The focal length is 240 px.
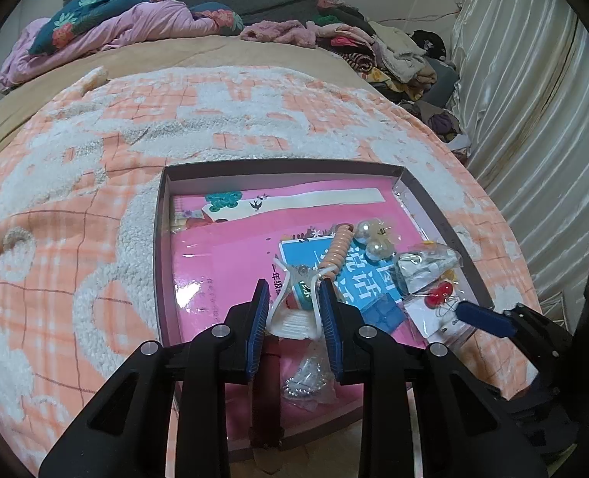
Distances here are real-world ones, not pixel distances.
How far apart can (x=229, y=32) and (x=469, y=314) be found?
146.1cm

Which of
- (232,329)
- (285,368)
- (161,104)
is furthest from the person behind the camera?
(161,104)

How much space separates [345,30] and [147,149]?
1.501 meters

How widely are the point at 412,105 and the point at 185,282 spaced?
169.5cm

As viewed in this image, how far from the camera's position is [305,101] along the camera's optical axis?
443 millimetres

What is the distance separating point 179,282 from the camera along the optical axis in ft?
0.540

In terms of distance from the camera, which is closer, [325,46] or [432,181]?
[432,181]

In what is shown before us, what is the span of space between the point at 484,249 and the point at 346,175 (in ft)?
0.918

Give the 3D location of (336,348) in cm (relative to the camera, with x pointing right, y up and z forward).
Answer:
(1.4, -3.7, 7.2)

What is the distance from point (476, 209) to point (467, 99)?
155.6 cm

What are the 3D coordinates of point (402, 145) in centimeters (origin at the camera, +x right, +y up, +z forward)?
(22.9, 19.7, 43.8)

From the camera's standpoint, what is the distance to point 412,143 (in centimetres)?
46.6

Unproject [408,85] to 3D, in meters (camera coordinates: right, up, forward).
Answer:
(0.810, 1.078, 1.271)

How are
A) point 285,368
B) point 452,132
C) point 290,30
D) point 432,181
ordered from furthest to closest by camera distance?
point 452,132 > point 290,30 > point 432,181 > point 285,368

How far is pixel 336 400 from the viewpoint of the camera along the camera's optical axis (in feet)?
0.461

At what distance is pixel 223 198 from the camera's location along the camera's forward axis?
224 mm

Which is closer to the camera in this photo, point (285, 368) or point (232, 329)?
point (232, 329)

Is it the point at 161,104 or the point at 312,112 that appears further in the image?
the point at 312,112

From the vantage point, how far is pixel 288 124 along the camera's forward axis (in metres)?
0.355

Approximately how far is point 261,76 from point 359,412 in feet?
2.096

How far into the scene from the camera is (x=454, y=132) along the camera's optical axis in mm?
1148

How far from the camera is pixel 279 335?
116mm

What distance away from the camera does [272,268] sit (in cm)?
19.3
